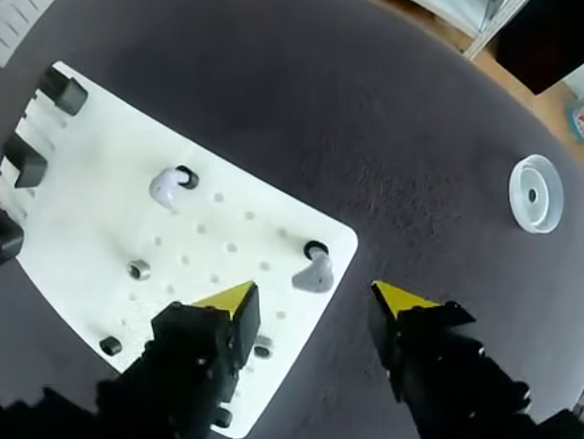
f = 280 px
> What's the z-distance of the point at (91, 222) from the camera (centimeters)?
Around 15.0 centimeters
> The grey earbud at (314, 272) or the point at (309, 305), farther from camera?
The point at (309, 305)
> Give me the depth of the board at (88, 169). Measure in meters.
Around 0.153 meters
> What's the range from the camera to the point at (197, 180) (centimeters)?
Around 15.1 centimeters
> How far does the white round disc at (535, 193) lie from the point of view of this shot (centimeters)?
Around 16.0 centimeters
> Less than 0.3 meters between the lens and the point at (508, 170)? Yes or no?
Yes
